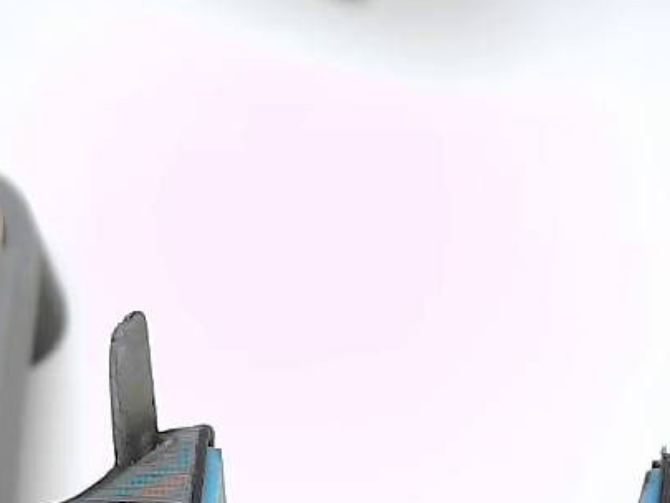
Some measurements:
How far is pixel column 108, row 280 from me, looking through this camera? Measure in m. Answer in a sentence. Measured from the camera, pixel column 108, row 280 is 0.369 m away.
distance from pixel column 148, row 110 to pixel column 435, row 376? Measure in m. Answer in a sentence. The Euclidean distance from pixel column 148, row 110 to pixel column 435, row 376 measures 0.142 m.
depth of pixel column 392, row 53
Measure in m. Answer in a sentence. The distance between the lens and pixel column 392, row 53 is 0.417 m.
Let me know the depth of pixel column 148, row 110. Measure in m. Answer in a sentence. Relative to the camera, pixel column 148, row 110 sits at a depth of 0.403 m.
Determine whether pixel column 607, row 366 is located at a distance greater than 0.2 m from the camera. Yes.
Tell which is farther away: pixel column 488, row 422 or pixel column 573, row 37. Answer in a sentence. Depth comparison of pixel column 488, row 422 and pixel column 573, row 37: the farther is pixel column 573, row 37.
distance pixel column 392, row 53 and pixel column 607, row 366
Measure in m. Answer in a sentence. distance from pixel column 392, row 53 to pixel column 607, row 366 is roughly 0.142 m
